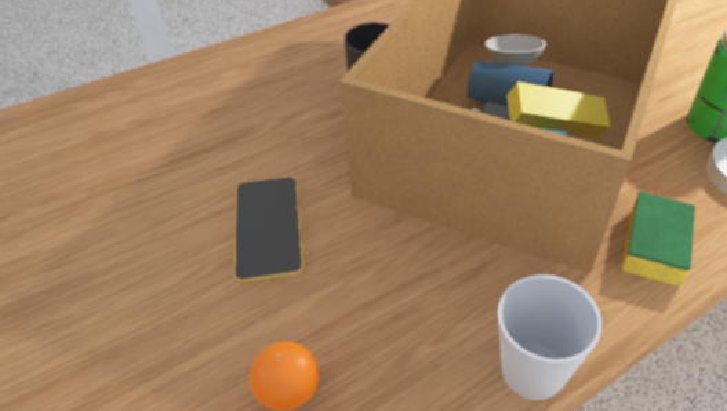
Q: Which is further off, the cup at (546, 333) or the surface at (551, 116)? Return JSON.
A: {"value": "surface at (551, 116)"}
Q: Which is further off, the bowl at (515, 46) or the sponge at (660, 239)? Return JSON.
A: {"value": "bowl"}
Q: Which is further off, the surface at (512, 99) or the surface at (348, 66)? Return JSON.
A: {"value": "surface at (348, 66)"}
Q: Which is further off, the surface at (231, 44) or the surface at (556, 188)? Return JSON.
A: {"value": "surface at (231, 44)"}
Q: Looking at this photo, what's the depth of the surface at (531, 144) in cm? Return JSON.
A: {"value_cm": 56.7}
